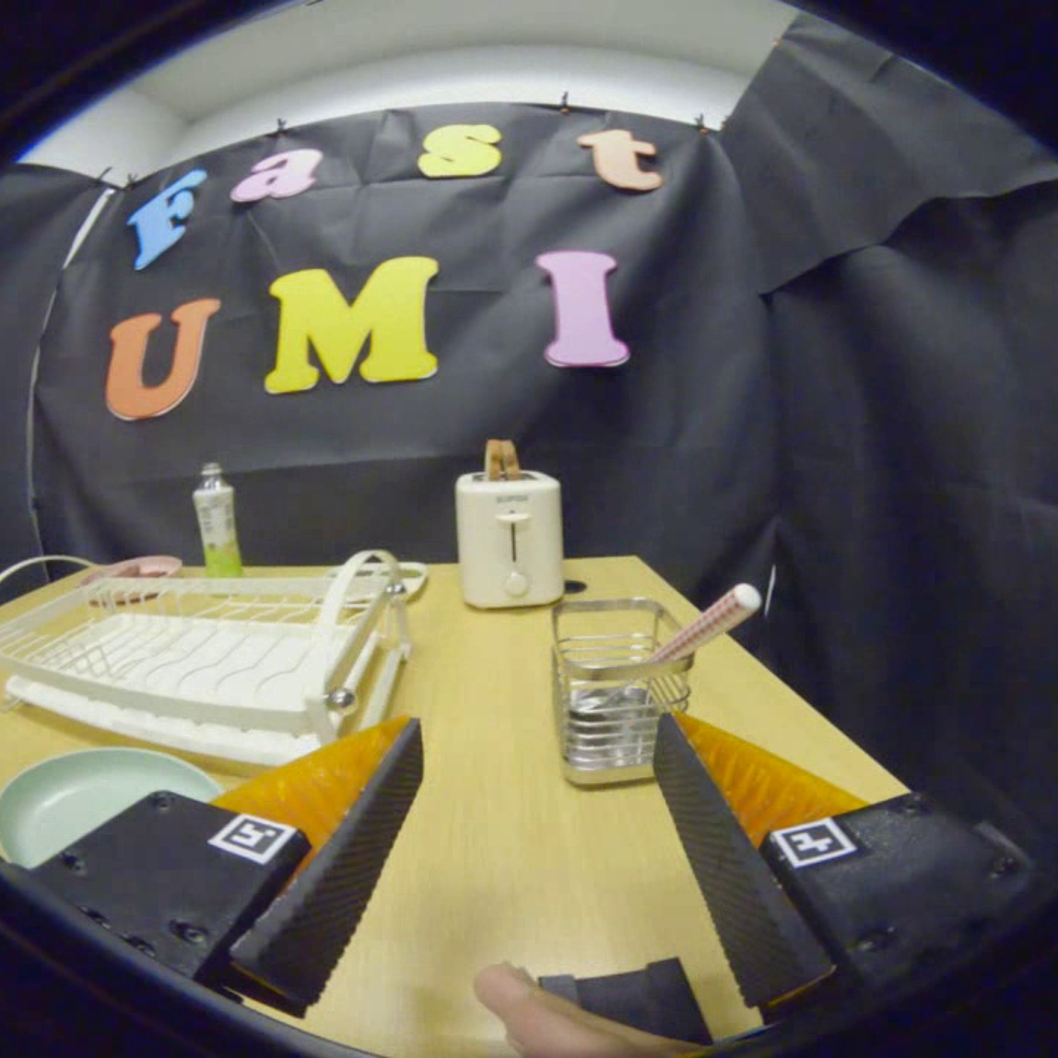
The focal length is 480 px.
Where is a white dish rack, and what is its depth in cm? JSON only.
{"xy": [182, 654], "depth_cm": 35.0}
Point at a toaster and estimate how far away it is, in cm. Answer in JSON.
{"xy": [510, 537], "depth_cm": 53.4}
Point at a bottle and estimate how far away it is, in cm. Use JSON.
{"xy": [218, 519], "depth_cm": 55.5}
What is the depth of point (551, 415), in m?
0.870
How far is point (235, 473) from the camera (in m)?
0.767
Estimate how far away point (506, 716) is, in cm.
33.2
